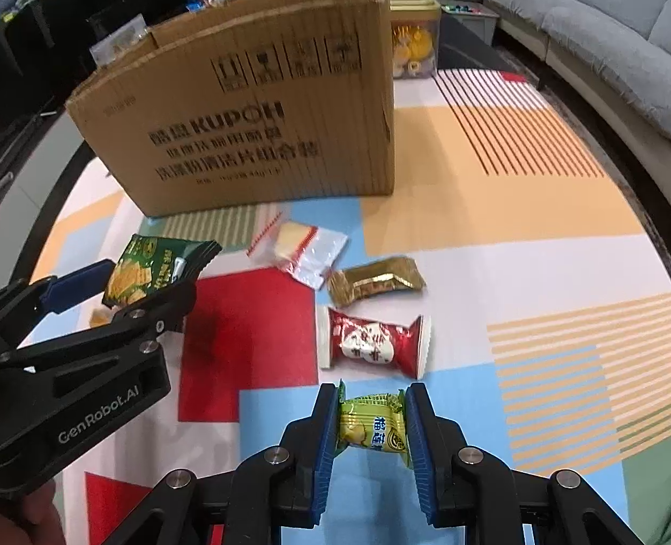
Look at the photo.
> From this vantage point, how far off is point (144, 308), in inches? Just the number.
4.9
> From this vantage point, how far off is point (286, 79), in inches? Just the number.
6.4
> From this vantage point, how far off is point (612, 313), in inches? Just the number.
6.5
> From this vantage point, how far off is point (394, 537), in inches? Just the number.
5.0
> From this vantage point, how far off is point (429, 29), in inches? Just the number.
11.5
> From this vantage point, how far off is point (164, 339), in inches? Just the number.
8.4
